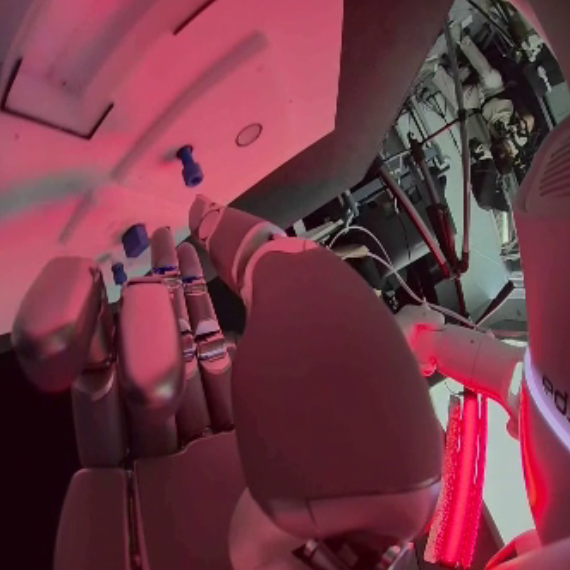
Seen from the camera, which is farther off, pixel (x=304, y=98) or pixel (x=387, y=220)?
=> pixel (x=387, y=220)
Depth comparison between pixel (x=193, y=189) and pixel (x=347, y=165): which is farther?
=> pixel (x=347, y=165)
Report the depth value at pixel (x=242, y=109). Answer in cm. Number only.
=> 13.0
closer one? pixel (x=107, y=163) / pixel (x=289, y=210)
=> pixel (x=107, y=163)
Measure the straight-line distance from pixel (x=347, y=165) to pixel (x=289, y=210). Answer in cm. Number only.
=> 14.3
